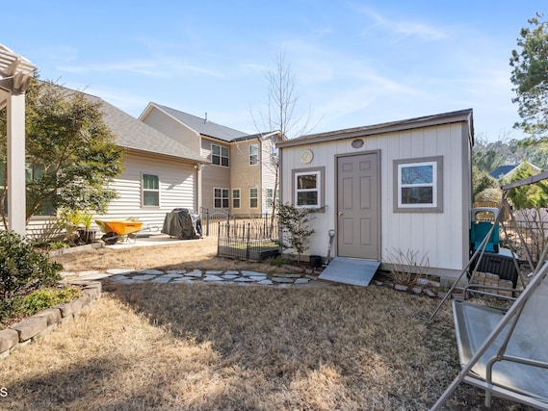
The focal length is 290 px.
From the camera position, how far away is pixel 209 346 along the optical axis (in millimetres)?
2701

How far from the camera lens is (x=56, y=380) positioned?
7.22 feet

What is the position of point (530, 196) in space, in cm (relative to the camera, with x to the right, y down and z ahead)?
(1031, -35, 1150)

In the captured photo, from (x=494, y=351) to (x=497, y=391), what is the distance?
67 centimetres

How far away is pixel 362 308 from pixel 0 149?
27.8 feet

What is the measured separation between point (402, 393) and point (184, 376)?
61.9 inches

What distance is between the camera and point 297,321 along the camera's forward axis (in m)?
3.26

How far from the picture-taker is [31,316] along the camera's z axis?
118 inches

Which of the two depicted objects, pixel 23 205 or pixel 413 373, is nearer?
pixel 413 373

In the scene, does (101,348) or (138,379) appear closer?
(138,379)

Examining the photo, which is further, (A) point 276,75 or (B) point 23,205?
(A) point 276,75

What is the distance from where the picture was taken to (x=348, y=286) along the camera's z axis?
15.2 ft

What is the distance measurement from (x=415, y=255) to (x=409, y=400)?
3.21 m

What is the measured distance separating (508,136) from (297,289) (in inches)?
1428

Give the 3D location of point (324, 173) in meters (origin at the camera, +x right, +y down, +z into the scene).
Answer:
(0.98, -0.62, 5.73)

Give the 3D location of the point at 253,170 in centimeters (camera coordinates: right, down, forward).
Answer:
(-122, -213, 1812)

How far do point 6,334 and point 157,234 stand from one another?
888cm

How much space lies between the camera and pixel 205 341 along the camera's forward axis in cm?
282

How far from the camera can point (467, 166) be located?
14.7 feet

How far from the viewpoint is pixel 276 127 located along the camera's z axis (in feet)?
45.3

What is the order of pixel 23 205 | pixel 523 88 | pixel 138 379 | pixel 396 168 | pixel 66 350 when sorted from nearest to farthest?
pixel 138 379, pixel 66 350, pixel 23 205, pixel 396 168, pixel 523 88

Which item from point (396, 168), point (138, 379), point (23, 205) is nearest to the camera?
point (138, 379)

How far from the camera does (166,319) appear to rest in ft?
11.0
